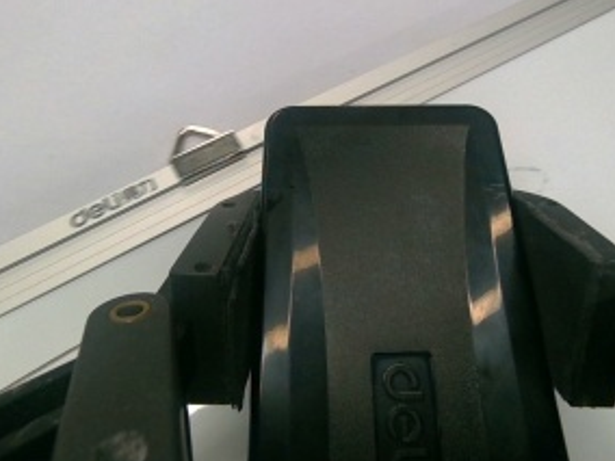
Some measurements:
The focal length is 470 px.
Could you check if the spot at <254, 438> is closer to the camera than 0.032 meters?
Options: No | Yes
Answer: No
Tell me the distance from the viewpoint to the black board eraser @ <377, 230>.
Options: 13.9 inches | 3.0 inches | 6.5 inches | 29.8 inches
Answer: 3.0 inches
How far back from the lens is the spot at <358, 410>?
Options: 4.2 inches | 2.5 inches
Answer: 2.5 inches
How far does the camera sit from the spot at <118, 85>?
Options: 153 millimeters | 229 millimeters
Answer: 153 millimeters
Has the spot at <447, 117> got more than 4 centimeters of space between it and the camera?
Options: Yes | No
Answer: Yes
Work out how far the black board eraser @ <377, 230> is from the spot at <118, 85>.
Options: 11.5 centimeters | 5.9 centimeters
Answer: 11.5 centimeters
